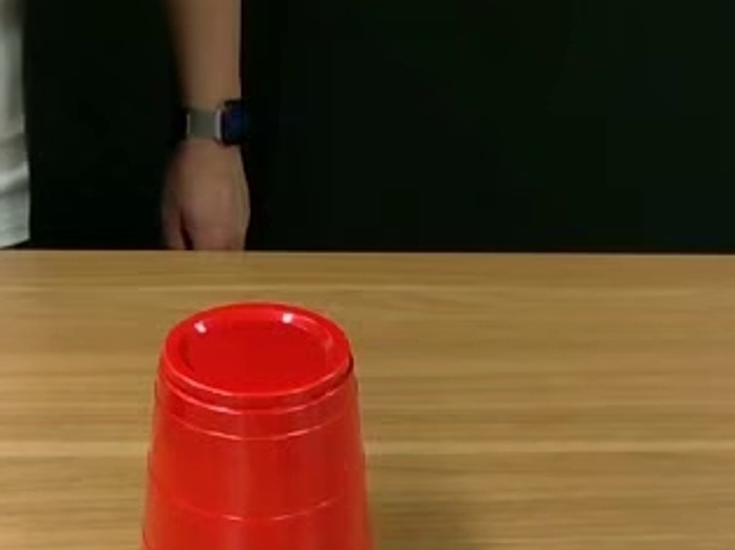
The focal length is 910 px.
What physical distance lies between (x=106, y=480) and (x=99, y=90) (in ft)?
1.063

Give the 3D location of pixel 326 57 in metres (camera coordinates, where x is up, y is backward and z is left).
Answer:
(0.201, -0.830, 0.038)

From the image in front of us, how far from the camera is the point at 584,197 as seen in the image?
0.973 m

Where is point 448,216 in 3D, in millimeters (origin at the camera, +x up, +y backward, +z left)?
(60, -940, -81)

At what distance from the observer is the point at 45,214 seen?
2.181 ft

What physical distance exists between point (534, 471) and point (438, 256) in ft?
0.802

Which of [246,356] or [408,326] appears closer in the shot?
[246,356]

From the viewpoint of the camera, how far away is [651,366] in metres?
0.529

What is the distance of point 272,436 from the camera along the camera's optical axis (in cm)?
27.5

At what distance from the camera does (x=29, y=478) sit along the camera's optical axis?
40.4 centimetres

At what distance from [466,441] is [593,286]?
8.23 inches

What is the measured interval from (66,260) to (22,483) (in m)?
0.246

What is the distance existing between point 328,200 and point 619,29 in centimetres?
33.2

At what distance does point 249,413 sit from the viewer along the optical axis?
27.1cm

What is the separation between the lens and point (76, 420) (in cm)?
44.9

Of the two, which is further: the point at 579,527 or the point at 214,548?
the point at 579,527

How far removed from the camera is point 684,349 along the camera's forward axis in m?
0.548

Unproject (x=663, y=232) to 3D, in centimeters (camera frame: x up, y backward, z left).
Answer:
(4.7, -101.6, -32.0)

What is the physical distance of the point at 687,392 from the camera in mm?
507

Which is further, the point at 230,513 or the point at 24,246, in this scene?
the point at 24,246

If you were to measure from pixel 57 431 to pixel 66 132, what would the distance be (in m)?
0.275

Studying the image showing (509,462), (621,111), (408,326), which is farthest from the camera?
(621,111)

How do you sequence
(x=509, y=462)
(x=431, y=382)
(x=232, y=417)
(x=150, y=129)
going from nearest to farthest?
1. (x=232, y=417)
2. (x=509, y=462)
3. (x=431, y=382)
4. (x=150, y=129)
